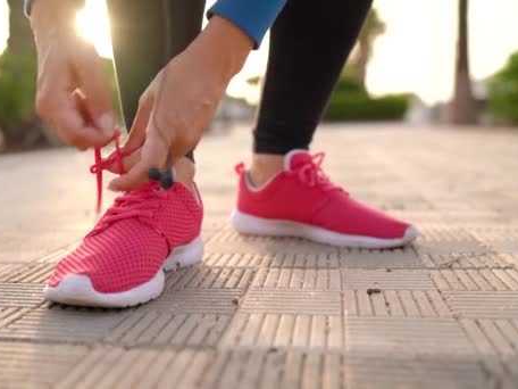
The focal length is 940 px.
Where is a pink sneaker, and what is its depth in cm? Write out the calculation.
Position in the image: (314, 209)
Opposite edges: (239, 189), (416, 234)
Size in pixels = sqrt((416 - 239)**2 + (234 - 189)**2) = 183 px
Physical size ~ 22.1 cm
Distance = focal length * physical size / size in pixels = 940 * 22.1 / 183 = 113.5 cm
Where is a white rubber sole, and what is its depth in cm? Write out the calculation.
Position in the image: (314, 232)
Opposite edges: (232, 223), (414, 239)
Size in pixels = sqrt((414 - 232)**2 + (239 - 223)**2) = 183 px
Physical size ~ 22.9 cm
Distance = focal length * physical size / size in pixels = 940 * 22.9 / 183 = 117.6 cm
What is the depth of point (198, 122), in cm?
80.3
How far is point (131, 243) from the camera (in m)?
0.899
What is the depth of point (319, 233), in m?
1.125
